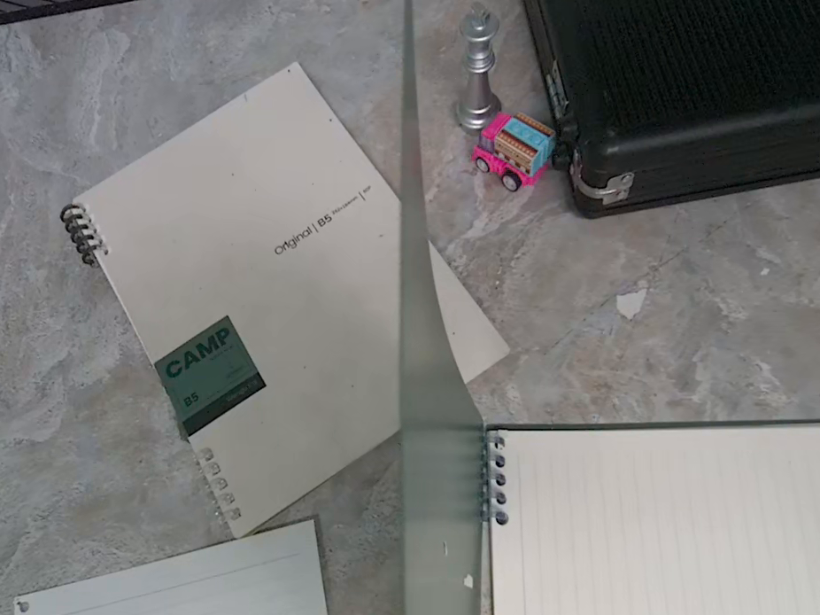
The beige notebook at <238, 237> width?
[A] 0.08 m [B] 0.18 m [C] 0.06 m [D] 0.12 m
Answer: [B]
Set the gripper width for the pink toy car: how wide is it?
[A] 0.01 m [B] 0.02 m [C] 0.09 m [D] 0.05 m
Answer: [D]
